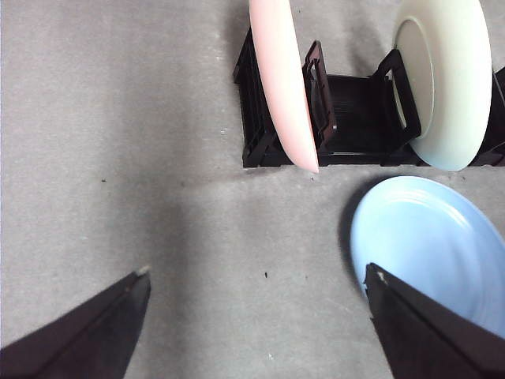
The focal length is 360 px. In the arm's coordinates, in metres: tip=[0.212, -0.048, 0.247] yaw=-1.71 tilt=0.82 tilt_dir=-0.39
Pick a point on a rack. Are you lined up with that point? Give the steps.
Rack: at (355, 118)
Going straight down, the gripper lands at: (196, 325)
Gap right in the image: about 0.176 m
Gap up in the image: about 0.240 m
Image right, in the arm's axes = (cos(yaw), sin(yaw)) = (cos(-1.71), sin(-1.71)) = (-0.139, -0.990)
Image up, in the arm's axes = (-sin(yaw), cos(yaw)) = (0.990, -0.139)
Move = gap right * image right + gap up * image up = 0.176 * (-0.139, -0.990) + 0.240 * (0.990, -0.139) = (0.213, -0.208) m
Goal = tip + move = (0.212, -0.048) + (0.213, -0.208) = (0.425, -0.256) m
Length of the move = sqrt(0.213^2 + (-0.208)^2) = 0.298 m
Lined up (within 0.02 m)? 0.298 >= 0.02, so no
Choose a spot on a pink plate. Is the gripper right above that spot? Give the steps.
Pink plate: at (282, 87)
Going straight down, the gripper lands at: (196, 325)
Gap right in the image: about 0.034 m
Gap up in the image: about 0.146 m
Image right, in the arm's axes = (cos(yaw), sin(yaw)) = (cos(-1.71), sin(-1.71)) = (-0.139, -0.990)
Image up, in the arm's axes = (-sin(yaw), cos(yaw)) = (0.990, -0.139)
Move = gap right * image right + gap up * image up = 0.034 * (-0.139, -0.990) + 0.146 * (0.990, -0.139) = (0.140, -0.054) m
Goal = tip + move = (0.212, -0.048) + (0.140, -0.054) = (0.352, -0.102) m
Length of the move = sqrt(0.140^2 + (-0.054)^2) = 0.150 m
Lined up (within 0.02 m)? 0.150 >= 0.02, so no
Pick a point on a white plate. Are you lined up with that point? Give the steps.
White plate: at (450, 78)
Going straight down, the gripper lands at: (196, 325)
Gap right in the image: about 0.177 m
Gap up in the image: about 0.179 m
Image right, in the arm's axes = (cos(yaw), sin(yaw)) = (cos(-1.71), sin(-1.71)) = (-0.139, -0.990)
Image up, in the arm's axes = (-sin(yaw), cos(yaw)) = (0.990, -0.139)
Move = gap right * image right + gap up * image up = 0.177 * (-0.139, -0.990) + 0.179 * (0.990, -0.139) = (0.153, -0.200) m
Goal = tip + move = (0.212, -0.048) + (0.153, -0.200) = (0.365, -0.248) m
Length of the move = sqrt(0.153^2 + (-0.200)^2) = 0.252 m
Lined up (within 0.02 m)? 0.252 >= 0.02, so no
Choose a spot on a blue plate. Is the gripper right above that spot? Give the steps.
Blue plate: at (430, 237)
Going straight down, the gripper lands at: (196, 325)
Gap right in the image: about 0.263 m
Gap up in the image: about 0.099 m
Image right, in the arm's axes = (cos(yaw), sin(yaw)) = (cos(-1.71), sin(-1.71)) = (-0.139, -0.990)
Image up, in the arm's axes = (-sin(yaw), cos(yaw)) = (0.990, -0.139)
Move = gap right * image right + gap up * image up = 0.263 * (-0.139, -0.990) + 0.099 * (0.990, -0.139) = (0.061, -0.274) m
Goal = tip + move = (0.212, -0.048) + (0.061, -0.274) = (0.273, -0.322) m
Length of the move = sqrt(0.061^2 + (-0.274)^2) = 0.281 m
Lined up (within 0.02 m)? 0.281 >= 0.02, so no
